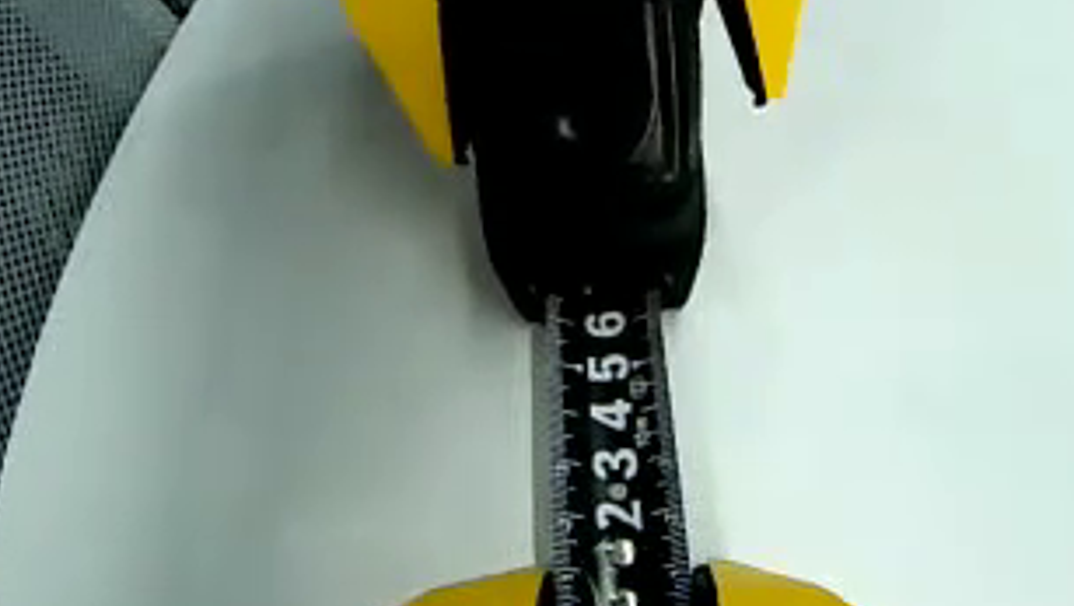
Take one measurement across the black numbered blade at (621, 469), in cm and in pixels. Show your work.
Real size ≈ 2.3 cm
Edges: (551, 472), (677, 468)
Apparent size = √((677 - 551)² + (472 - 468)²) = 126 px
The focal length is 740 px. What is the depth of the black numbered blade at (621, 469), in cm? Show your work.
Distance from the camera = focal length · real size / apparent size = 740 · 2.3 / 126 = 13.5 cm
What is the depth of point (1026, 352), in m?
0.151
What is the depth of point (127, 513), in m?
0.134
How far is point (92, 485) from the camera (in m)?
0.138
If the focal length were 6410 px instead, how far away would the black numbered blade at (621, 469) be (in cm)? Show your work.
Distance from the camera = focal length · real size / apparent size = 6410 · 2.3 / 126 = 117.0 cm
